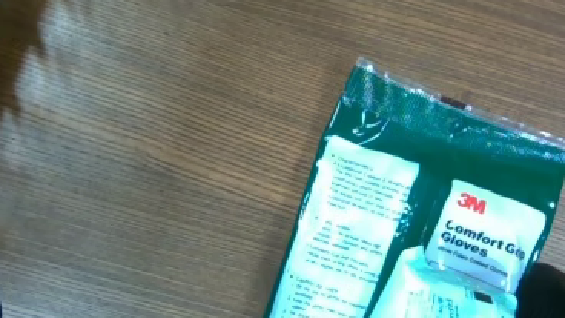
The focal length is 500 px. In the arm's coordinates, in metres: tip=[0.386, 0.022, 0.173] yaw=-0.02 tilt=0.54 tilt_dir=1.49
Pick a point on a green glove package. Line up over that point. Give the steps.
Green glove package: at (436, 178)
Spot straight below the gripper: (245, 207)
Gap right in the image ≈ 0.105 m
Gap up in the image ≈ 0.017 m
Image right, in the arm's axes = (cos(yaw), sin(yaw)) = (cos(-0.02), sin(-0.02)) = (1.000, -0.020)
Image up, in the arm's axes = (-sin(yaw), cos(yaw)) = (0.020, 1.000)
Move = gap right × image right + gap up × image up = 0.105 × (1.000, -0.020) + 0.017 × (0.020, 1.000) = (0.105, 0.015) m
Goal = tip + move = (0.386, 0.022) + (0.105, 0.015) = (0.491, 0.037) m
Length of the move = √(0.105² + 0.015²) = 0.106 m
Lined up before moving (within 0.02 m)? 0.106 ≥ 0.02, so no
